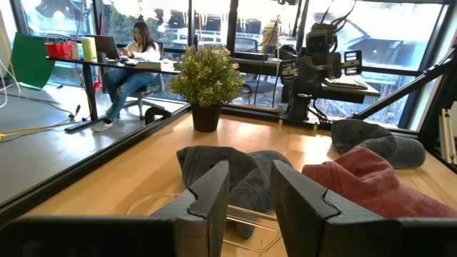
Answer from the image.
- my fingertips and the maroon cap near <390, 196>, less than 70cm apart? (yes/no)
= Yes.
